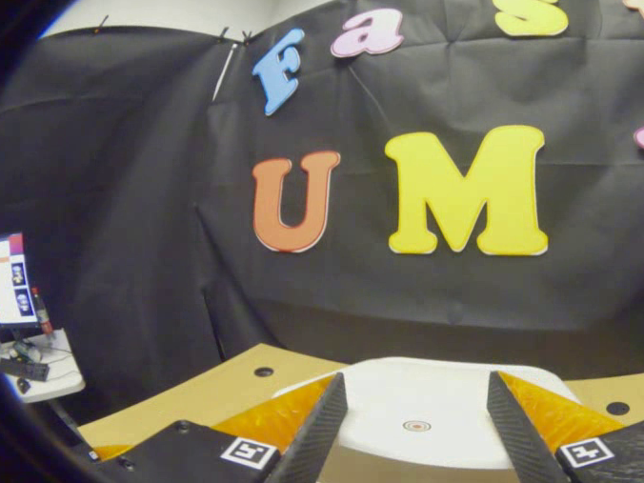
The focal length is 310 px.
For this image, determine the depth of the point at column 318, row 359. In inches, please. No need to be exact. Format: JSON
=> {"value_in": 32}
From where the camera sits, does the point at column 374, row 282 lie nearer than the point at column 611, row 223? Format: JSON
=> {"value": false}
So how far away from us is the point at column 641, row 364 in this picture? In inches, please. No need to be exact. Format: JSON
=> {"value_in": 13}
